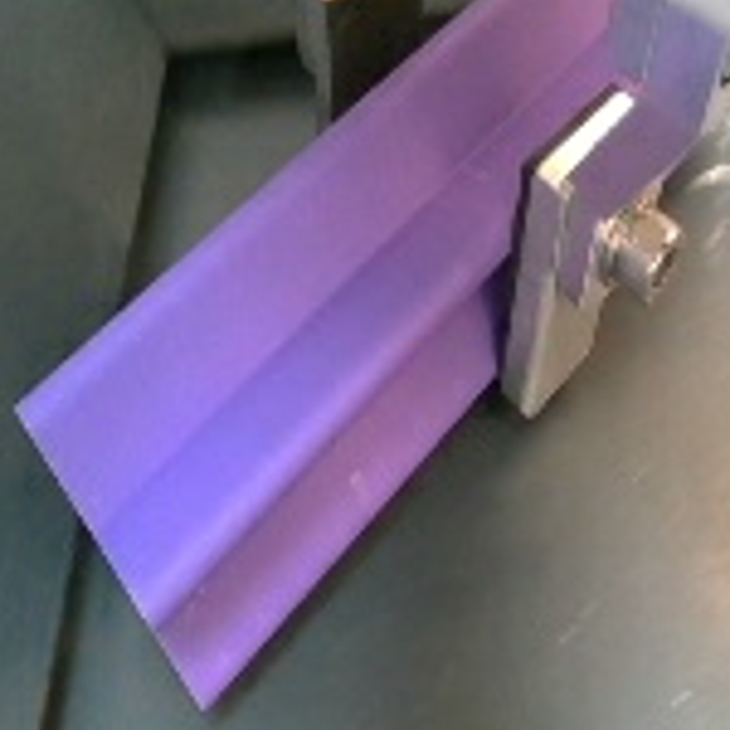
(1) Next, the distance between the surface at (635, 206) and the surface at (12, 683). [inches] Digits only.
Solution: 4.4
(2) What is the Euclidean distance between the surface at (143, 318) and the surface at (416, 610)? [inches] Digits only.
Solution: 2.2
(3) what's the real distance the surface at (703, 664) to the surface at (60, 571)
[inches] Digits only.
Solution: 4.2
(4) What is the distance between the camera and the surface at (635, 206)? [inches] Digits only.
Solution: 4.7
